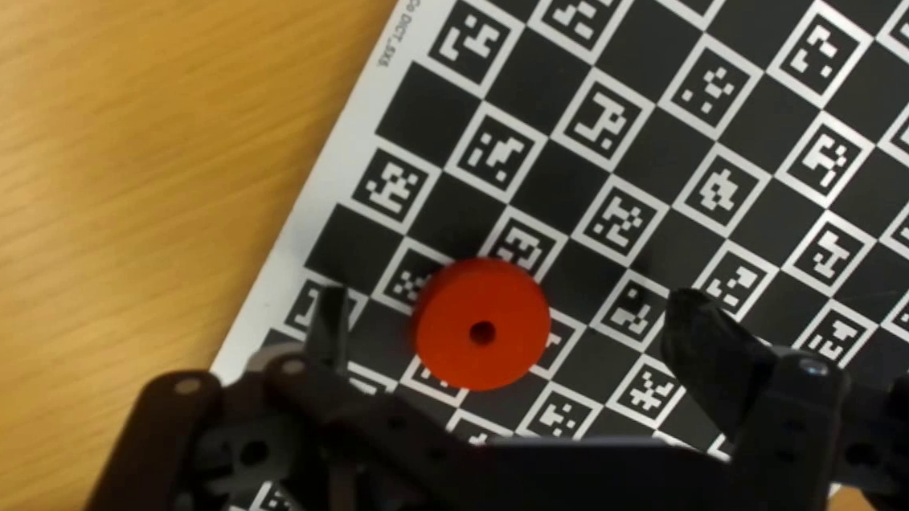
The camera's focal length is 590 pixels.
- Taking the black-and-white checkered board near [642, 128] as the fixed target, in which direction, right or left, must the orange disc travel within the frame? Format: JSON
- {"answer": "right"}
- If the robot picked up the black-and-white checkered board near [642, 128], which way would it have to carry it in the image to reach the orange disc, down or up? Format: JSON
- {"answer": "down"}
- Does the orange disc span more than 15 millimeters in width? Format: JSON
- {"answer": true}
